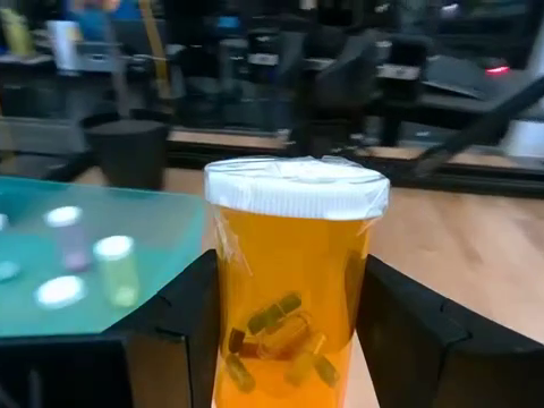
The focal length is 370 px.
For the orange medicine bottle near x=290, y=296 versus point x=20, y=61, the deeper object is point x=20, y=61.
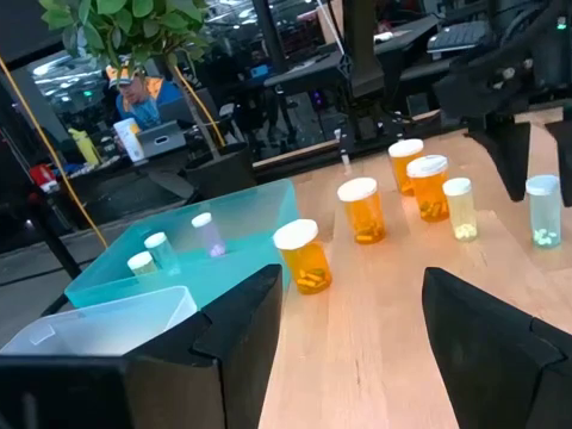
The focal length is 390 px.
For point x=309, y=179 versus the small pale whitish bottle near x=457, y=207, the deeper object is point x=309, y=179.
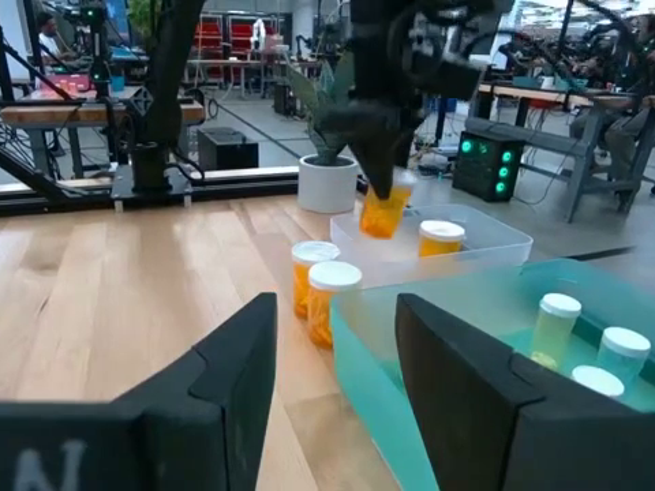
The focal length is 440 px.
For point x=385, y=152 versus point x=280, y=137, the deeper object is point x=280, y=137.
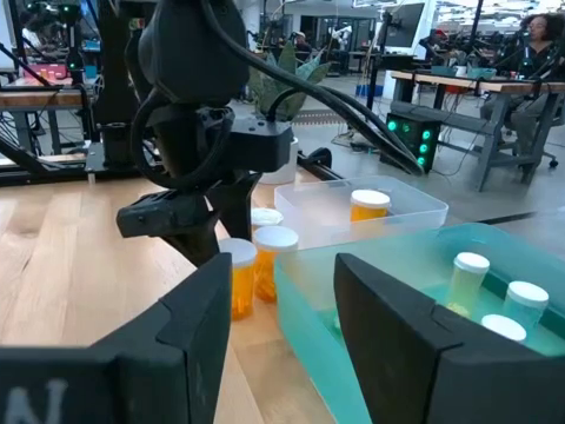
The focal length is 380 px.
For point x=241, y=377 versus point x=412, y=382, the deeper object is point x=241, y=377.
